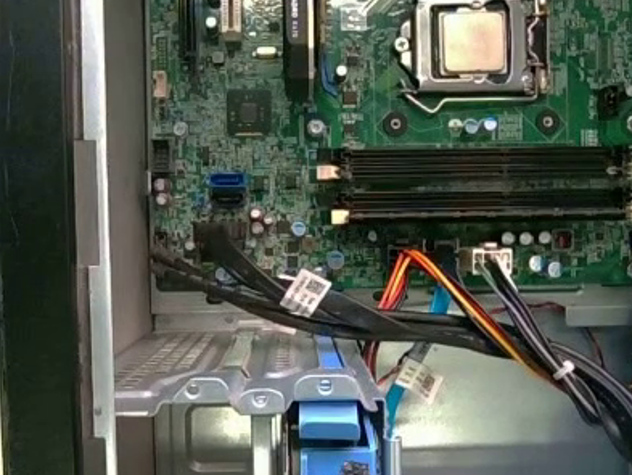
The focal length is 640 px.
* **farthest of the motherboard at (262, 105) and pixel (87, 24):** the motherboard at (262, 105)
